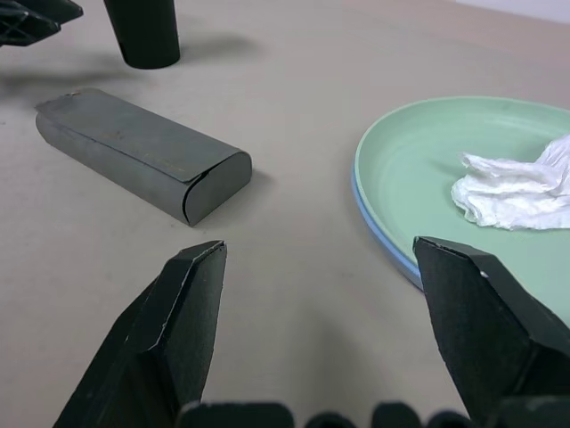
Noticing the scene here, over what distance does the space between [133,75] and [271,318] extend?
277 mm

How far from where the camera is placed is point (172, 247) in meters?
0.178

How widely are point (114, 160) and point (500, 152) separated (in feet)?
0.795

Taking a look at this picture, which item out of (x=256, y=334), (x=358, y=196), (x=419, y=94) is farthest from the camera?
(x=419, y=94)

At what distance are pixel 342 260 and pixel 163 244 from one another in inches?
3.59

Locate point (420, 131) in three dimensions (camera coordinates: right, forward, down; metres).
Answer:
(0.097, 0.241, -0.057)

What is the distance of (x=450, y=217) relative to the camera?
0.642ft

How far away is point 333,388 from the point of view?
0.425 feet

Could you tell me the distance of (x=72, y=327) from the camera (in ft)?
0.480

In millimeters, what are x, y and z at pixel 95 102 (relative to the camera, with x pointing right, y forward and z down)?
(-121, 227, -73)

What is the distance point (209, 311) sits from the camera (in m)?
0.087

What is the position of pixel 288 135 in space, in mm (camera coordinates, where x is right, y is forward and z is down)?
(6, 256, -58)

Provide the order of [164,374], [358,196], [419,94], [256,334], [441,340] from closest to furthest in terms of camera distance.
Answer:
[164,374] → [441,340] → [256,334] → [358,196] → [419,94]

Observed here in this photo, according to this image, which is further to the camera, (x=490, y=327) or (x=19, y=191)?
(x=19, y=191)

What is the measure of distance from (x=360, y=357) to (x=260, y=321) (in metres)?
0.043

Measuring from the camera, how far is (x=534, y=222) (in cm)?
18.8

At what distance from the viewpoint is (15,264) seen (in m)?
0.170

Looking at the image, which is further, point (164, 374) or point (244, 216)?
point (244, 216)

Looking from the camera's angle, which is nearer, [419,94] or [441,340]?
[441,340]

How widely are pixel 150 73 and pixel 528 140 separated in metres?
0.316

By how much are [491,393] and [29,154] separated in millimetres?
281

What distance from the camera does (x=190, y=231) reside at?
0.606ft

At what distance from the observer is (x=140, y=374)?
0.195 feet
